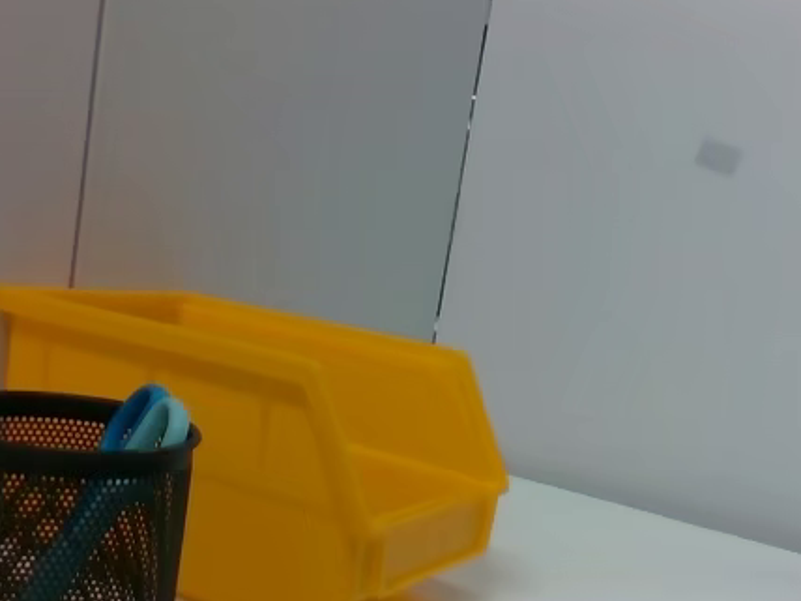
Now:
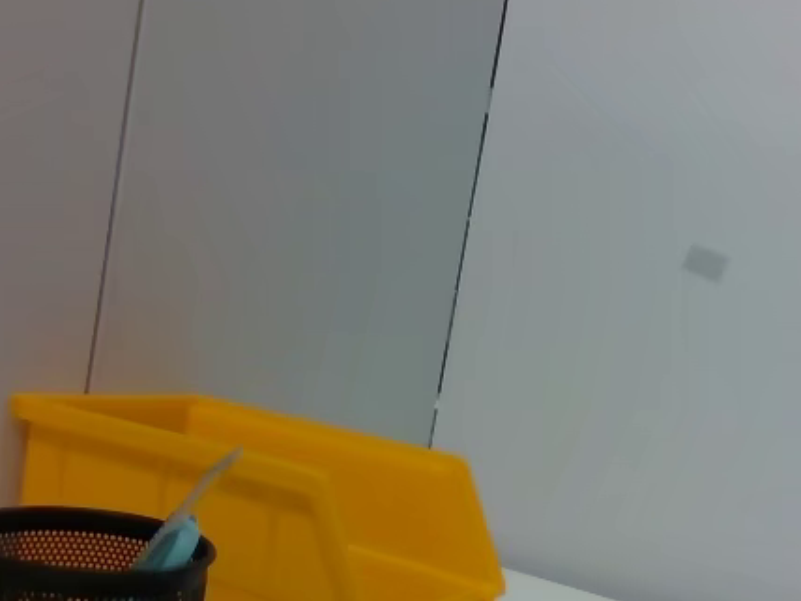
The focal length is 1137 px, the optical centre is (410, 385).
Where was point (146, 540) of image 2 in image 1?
[131, 428]
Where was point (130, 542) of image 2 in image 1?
[113, 430]
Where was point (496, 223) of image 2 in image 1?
[500, 118]
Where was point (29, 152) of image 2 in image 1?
[1, 25]
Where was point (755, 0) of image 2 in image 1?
out of view
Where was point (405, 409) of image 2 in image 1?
[405, 312]
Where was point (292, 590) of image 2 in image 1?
[287, 485]
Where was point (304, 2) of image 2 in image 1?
out of view
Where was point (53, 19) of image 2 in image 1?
out of view
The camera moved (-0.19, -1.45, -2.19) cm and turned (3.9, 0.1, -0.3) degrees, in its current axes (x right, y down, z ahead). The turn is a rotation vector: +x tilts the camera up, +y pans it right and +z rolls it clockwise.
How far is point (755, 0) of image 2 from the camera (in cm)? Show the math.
Same point in image 1: out of view, so can't triangulate
Depth ≈ 81.8 cm
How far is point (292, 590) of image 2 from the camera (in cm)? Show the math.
Same point in image 1: (287, 485)
Lens distortion: small
Without the rotation = (287, 485) rotated by (-3.9, -0.1, 0.3) degrees = (283, 563)
Parallax in y = 563 - 590 = -27 px
Pixels from centre = 563 - 385 = 178 px
Depth = (focal length · move down - pixels from centre · move ahead) / parallax = (1137 · (-1.45) - 178 · (-2.19)) / (-27) = (-1648.65 - (-389.82)) / (-27) = -1258.83 / (-27) = 46.6 cm
